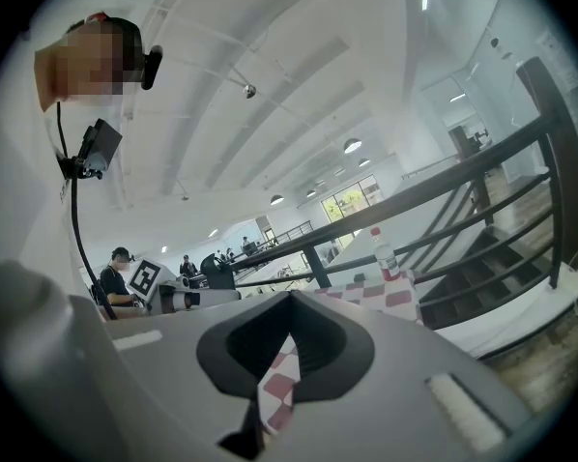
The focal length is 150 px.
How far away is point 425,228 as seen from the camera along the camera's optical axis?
1494mm

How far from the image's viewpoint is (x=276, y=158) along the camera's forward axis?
14.647ft

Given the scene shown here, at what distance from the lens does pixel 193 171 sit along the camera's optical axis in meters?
3.608

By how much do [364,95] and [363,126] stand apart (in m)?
1.361

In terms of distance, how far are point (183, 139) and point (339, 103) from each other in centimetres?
426.9

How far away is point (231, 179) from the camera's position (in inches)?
187.31

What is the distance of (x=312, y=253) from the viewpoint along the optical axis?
838 millimetres

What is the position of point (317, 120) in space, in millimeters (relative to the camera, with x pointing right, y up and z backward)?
(845, 3321, -3678)

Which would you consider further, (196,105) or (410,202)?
(196,105)

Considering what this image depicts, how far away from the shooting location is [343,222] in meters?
0.678

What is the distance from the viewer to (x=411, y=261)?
161.3 cm

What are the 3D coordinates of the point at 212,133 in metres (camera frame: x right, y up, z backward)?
(-1.832, 2.266, -2.822)

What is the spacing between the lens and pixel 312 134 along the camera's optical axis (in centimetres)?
408.5

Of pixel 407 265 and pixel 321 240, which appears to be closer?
pixel 321 240

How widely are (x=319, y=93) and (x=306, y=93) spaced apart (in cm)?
36.9

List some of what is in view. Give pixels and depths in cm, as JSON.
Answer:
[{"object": "cloth", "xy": [369, 295], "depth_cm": 49.7}]

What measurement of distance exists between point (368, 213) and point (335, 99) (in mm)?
4406

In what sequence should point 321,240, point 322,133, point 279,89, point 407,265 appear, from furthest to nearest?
point 322,133 → point 279,89 → point 407,265 → point 321,240
